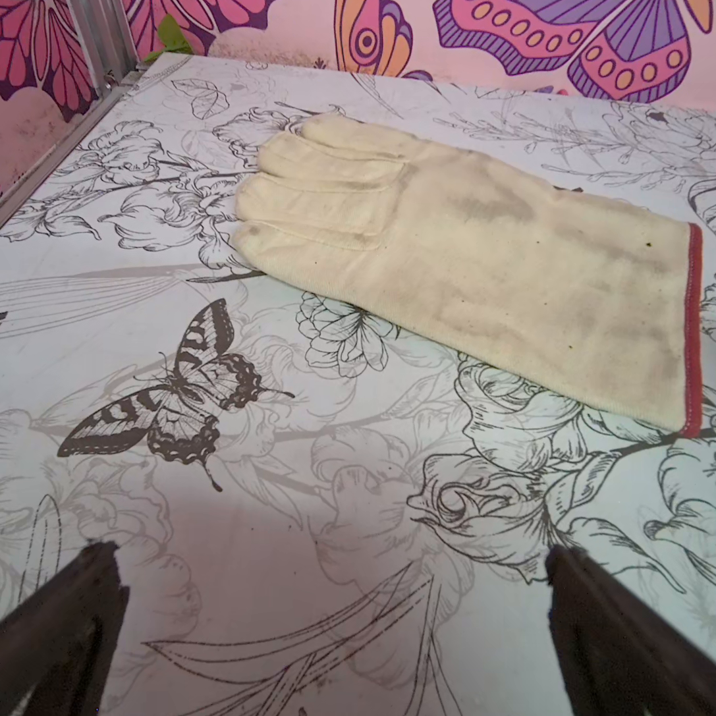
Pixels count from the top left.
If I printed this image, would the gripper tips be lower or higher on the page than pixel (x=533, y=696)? Higher.
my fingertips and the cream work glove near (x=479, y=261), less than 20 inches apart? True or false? True.
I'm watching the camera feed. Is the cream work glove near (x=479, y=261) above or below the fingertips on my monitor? Above.
